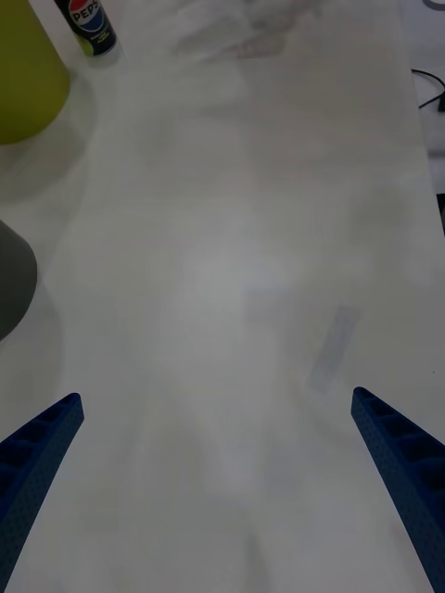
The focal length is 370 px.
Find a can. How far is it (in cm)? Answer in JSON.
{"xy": [90, 23], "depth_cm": 47.9}
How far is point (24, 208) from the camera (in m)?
0.472
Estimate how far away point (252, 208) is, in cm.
39.6
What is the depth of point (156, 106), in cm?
47.5
